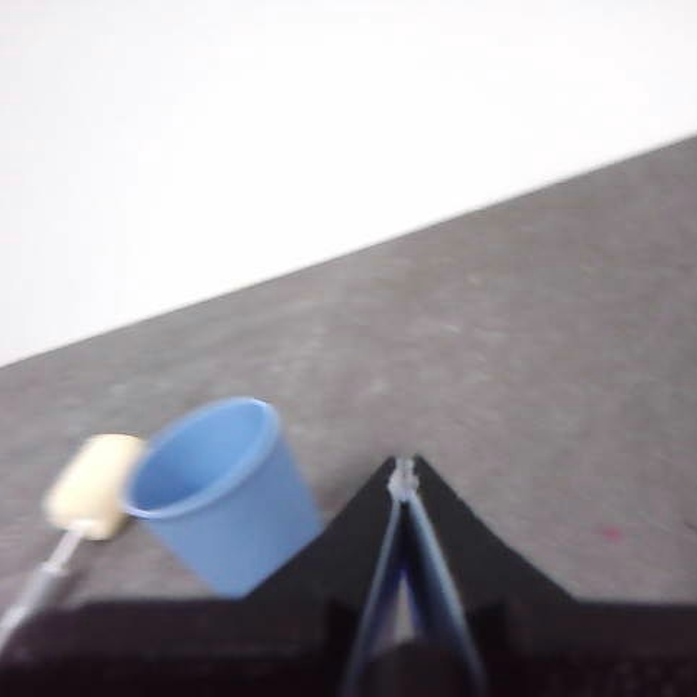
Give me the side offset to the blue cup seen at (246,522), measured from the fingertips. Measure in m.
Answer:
0.073 m left
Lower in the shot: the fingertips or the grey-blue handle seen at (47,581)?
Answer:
The grey-blue handle seen at (47,581)
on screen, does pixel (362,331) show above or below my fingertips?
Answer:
Above
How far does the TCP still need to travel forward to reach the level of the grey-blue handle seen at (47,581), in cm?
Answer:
25.3 cm
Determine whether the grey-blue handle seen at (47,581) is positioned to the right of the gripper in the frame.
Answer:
No
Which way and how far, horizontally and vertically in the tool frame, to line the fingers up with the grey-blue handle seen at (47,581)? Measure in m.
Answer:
0.248 m left, then 0.246 m down
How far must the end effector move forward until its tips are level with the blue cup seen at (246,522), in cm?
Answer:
13.8 cm
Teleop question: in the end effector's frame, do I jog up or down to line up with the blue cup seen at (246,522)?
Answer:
Down
